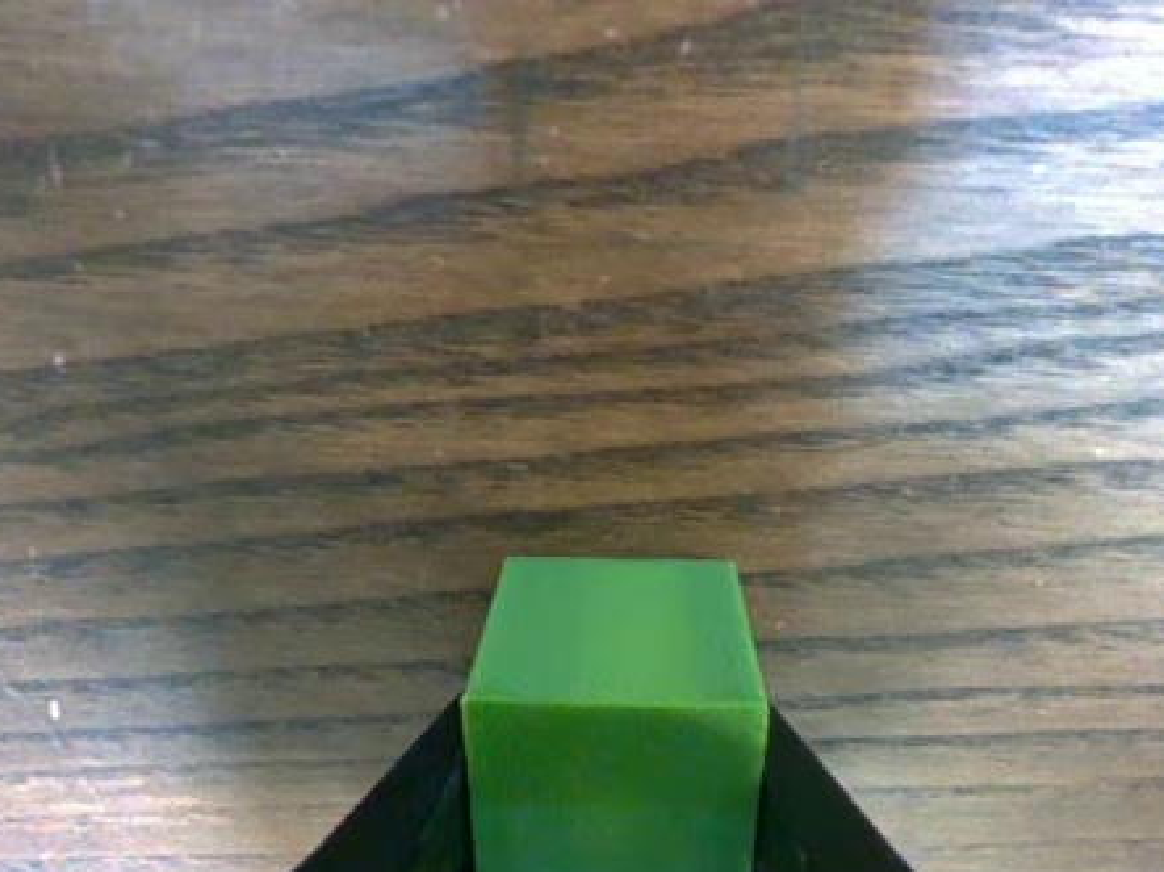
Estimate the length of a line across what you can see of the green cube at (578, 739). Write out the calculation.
True size ~ 2.5 cm
Endpoints: (465, 737), (762, 743)
Apparent size = sqrt((762 - 465)**2 + (743 - 737)**2) = 297 px
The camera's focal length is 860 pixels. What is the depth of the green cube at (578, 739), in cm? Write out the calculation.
Depth = focal length * true size / apparent size = 860 * 2.5 / 297 = 7.2 cm
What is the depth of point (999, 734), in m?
0.105
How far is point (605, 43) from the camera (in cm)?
7.9
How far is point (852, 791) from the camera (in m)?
0.109
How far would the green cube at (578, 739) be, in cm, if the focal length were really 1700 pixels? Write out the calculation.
Depth = focal length * true size / apparent size = 1700 * 2.5 / 297 = 14.3 cm
